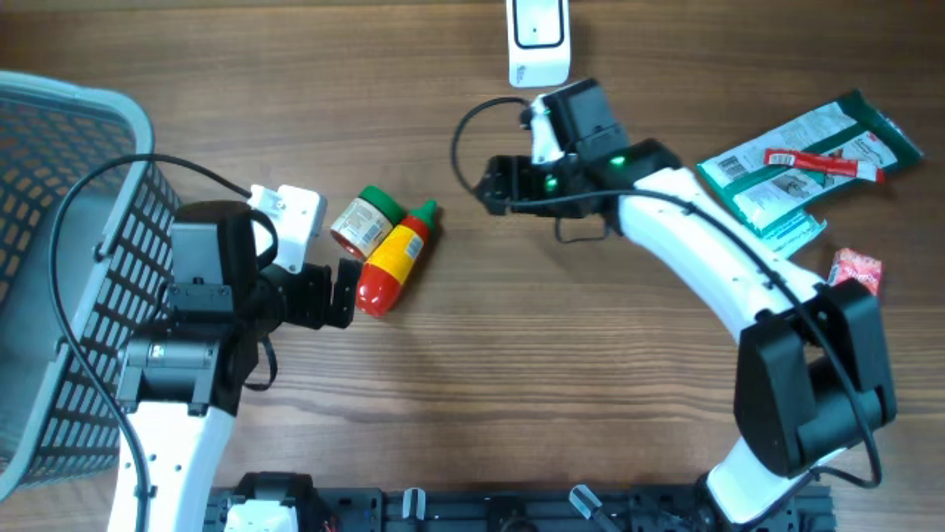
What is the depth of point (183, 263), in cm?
51.0
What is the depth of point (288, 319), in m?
0.653
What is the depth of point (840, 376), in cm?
47.2
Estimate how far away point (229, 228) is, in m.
0.523
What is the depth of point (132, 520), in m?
0.434
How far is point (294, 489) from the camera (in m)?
0.692
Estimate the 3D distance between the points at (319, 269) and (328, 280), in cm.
1.4
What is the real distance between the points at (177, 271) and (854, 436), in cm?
50.4
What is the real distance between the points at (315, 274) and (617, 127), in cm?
32.0
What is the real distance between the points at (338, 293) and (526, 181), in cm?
24.4
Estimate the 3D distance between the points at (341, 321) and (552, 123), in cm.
28.8
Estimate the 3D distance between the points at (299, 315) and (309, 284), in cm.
3.5
